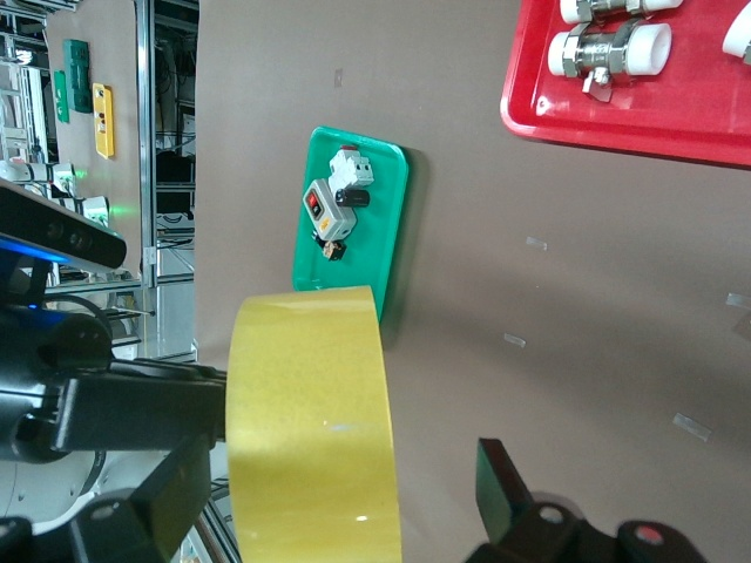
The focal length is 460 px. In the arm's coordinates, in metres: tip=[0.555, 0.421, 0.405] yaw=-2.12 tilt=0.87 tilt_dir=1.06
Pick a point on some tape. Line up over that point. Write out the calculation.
Tape: pixel (309, 416)
Where the gripper would land: (348, 448)
Offset right in the picture ≈ 0.007 m (measured parallel to the ground, though from here the point appears left of the landing spot)
Offset up in the picture ≈ 0.021 m
Picture right, in the arm's axes = (cos(yaw), sin(yaw)) = (cos(-2.12), sin(-2.12)) = (-0.522, -0.853)
Picture up, in the arm's axes = (-sin(yaw), cos(yaw)) = (0.853, -0.522)
Move = offset right · picture right + offset up · picture up = 0.007 · (-0.522, -0.853) + 0.021 · (0.853, -0.522) = (0.014, -0.017) m
Goal = tip + move = (0.555, 0.421) + (0.014, -0.017) = (0.569, 0.404) m
Length of the move = √(0.014² + (-0.017)²) = 0.022 m
Lined up already (within 0.02 m)? 0.022 ≥ 0.02, so no
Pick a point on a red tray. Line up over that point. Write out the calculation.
Red tray: pixel (689, 112)
Where the gripper would land: (348, 448)
Offset right in the picture ≈ -0.015 m (measured parallel to the ground, though from here the point appears right of the landing spot)
Offset up in the picture ≈ 0.176 m
Picture right, in the arm's axes = (cos(yaw), sin(yaw)) = (cos(-2.12), sin(-2.12)) = (-0.522, -0.853)
Picture up, in the arm's axes = (-sin(yaw), cos(yaw)) = (0.853, -0.522)
Move = offset right · picture right + offset up · picture up = -0.015 · (-0.522, -0.853) + 0.176 · (0.853, -0.522) = (0.158, -0.079) m
Goal = tip + move = (0.555, 0.421) + (0.158, -0.079) = (0.713, 0.342) m
Length of the move = √(0.158² + (-0.079)²) = 0.177 m
Lined up already (within 0.02 m)? 0.177 ≥ 0.02, so no
